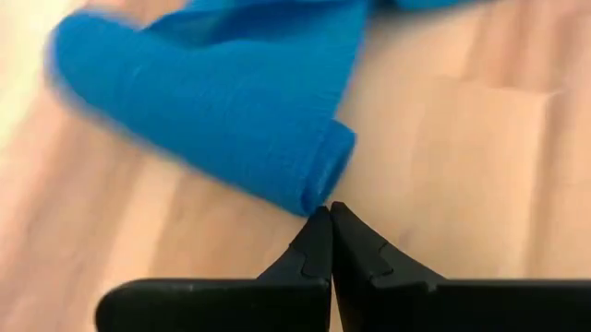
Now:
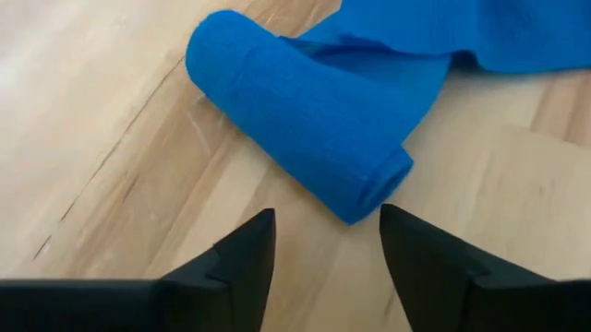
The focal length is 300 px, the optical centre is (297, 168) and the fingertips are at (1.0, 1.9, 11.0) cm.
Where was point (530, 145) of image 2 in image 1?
[465, 94]
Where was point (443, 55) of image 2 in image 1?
[357, 1]
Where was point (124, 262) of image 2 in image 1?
[45, 304]
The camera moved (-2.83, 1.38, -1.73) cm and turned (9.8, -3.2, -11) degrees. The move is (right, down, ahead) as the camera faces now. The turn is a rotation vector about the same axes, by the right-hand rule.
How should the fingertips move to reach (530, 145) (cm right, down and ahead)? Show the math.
In image 1: (465, 94)
Lens distortion: small
Corrected for the turn = (465, 94) rotated by (-9.8, 3.2, 11) degrees = (491, 180)
Parallax in x = 491 - 530 = -39 px
Pixels from centre = 491 - 297 = 194 px
Depth = (focal length * move right - pixels from centre * move ahead) / parallax = (300 * (-2.83) - 194 * (-1.73)) / (-39) = (-849 - (-335.62)) / (-39) = -513.38 / (-39) = 13.2 cm
Right of the camera: about 10.4 cm
Down from the camera: about -1.1 cm
From the fingertips = (right, down, depth) - fingertips = (10.4, -1.1, 13.2) - (1.0, 1.9, 11.0) = (9.4, -3.0, 2.2) cm
Would the fingertips close on that exact spot? no
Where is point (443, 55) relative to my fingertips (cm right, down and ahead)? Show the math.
In image 1: (357, 1)
Lens distortion: small
Corrected for the turn = (357, 1) rotated by (-9.8, 3.2, 11) degrees = (394, 76)
Parallax in x = 394 - 443 = -49 px
Pixels from centre = 394 - 297 = 97 px
Depth = (focal length * move right - pixels from centre * move ahead) / parallax = (300 * (-2.83) - 97 * (-1.73)) / (-49) = (-849 - (-167.81)) / (-49) = -681.19 / (-49) = 13.9 cm
Right of the camera = (x - centre x) * depth / focal length = (443 - 297) * 13.9 / 300 = 6.8 cm
Down from the camera = (y - centre y) * depth / focal length = (55 - 168) * 13.9 / 300 = -5.2 cm
From the fingertips = (right, down, depth) - fingertips = (6.8, -5.2, 13.9) - (1.0, 1.9, 11.0) = (5.8, -7.1, 2.9) cm
Would the fingertips close on that exact spot? no
